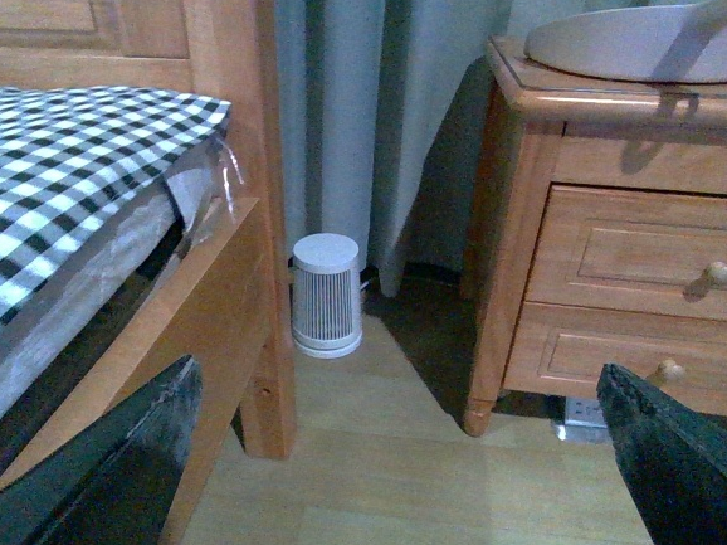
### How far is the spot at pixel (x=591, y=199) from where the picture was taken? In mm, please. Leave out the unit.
502

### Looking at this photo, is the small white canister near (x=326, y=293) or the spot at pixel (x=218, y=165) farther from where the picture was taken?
small white canister near (x=326, y=293)

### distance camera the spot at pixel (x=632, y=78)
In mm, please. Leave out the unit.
484

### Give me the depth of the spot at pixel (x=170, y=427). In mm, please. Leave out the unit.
89

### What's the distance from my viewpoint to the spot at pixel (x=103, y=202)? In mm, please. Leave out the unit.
266

